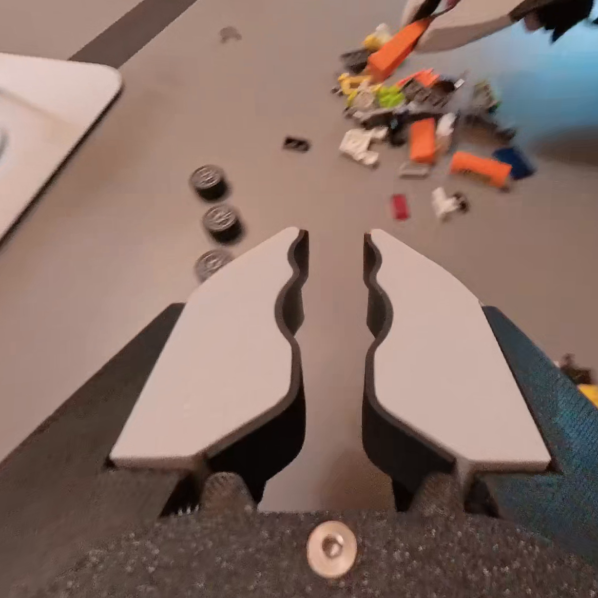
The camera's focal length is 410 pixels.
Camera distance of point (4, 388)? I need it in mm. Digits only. 215
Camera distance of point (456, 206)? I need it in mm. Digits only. 229
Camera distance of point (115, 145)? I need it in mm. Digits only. 287
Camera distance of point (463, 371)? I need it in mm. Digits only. 76
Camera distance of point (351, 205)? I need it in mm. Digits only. 241
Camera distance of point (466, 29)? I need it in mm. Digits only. 202
